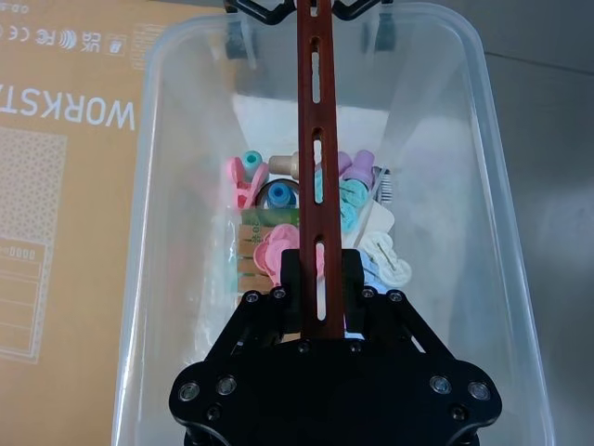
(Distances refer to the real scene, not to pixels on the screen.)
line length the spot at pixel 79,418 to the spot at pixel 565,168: 119.1 cm
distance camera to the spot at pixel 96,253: 50.5 cm
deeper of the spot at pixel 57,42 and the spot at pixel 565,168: the spot at pixel 565,168
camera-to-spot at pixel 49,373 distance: 51.3 cm
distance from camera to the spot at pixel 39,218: 51.0 cm
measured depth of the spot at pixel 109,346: 50.5 cm
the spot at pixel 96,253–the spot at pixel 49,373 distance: 18.5 cm
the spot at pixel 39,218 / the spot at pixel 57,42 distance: 24.8 cm
